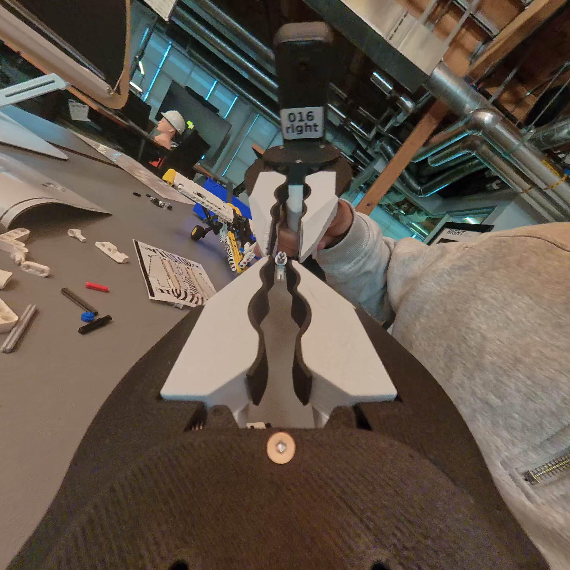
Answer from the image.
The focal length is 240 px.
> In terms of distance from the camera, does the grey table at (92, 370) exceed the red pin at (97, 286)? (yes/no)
no
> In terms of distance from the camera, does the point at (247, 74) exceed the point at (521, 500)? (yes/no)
yes
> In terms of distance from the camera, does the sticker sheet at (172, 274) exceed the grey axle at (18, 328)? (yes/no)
yes
